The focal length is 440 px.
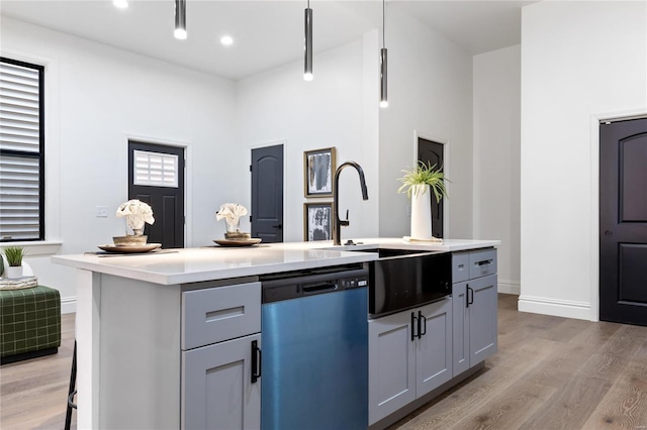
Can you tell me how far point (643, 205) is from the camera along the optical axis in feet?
13.2

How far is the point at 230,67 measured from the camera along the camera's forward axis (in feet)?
19.0

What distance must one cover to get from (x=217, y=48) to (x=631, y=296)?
5.05 m

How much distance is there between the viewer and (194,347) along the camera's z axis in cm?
131

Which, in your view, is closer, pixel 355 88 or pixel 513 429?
pixel 513 429

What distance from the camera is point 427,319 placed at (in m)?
2.30

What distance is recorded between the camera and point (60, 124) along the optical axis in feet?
15.1

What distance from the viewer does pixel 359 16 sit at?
4.29 metres

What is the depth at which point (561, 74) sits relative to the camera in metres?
4.45

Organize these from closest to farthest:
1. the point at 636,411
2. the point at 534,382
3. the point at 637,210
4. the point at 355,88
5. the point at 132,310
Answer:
the point at 132,310, the point at 636,411, the point at 534,382, the point at 637,210, the point at 355,88

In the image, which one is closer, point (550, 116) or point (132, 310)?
point (132, 310)

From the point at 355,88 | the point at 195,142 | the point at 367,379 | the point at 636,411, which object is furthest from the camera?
the point at 195,142

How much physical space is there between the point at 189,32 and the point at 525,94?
12.0ft

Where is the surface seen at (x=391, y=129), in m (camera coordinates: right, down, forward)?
(0.71, -0.89, 4.61)

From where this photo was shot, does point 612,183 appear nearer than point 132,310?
No

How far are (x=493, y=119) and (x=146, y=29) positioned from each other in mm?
4363

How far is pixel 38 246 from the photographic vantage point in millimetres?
4434

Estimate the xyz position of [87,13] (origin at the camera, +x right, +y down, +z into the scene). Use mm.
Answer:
(-2278, -1947, 4254)

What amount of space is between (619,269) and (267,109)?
4.36 meters

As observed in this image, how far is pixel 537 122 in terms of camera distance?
4613 mm

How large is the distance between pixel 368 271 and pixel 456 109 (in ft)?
14.2

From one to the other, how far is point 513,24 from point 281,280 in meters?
4.87

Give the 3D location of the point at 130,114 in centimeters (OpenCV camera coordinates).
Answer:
(-228, -119, 521)
